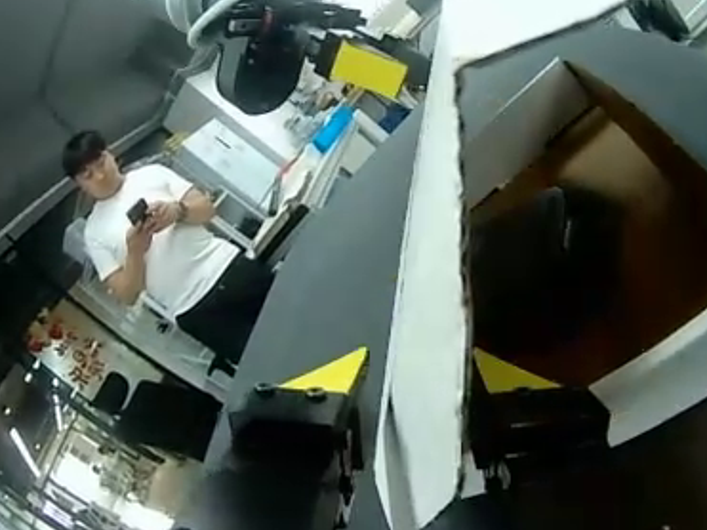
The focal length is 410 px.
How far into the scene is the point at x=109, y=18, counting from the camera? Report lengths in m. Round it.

2.9 meters

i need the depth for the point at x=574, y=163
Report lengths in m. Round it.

0.2 meters

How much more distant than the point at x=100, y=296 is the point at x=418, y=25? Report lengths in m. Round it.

0.7 meters

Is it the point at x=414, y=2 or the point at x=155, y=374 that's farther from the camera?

The point at x=414, y=2

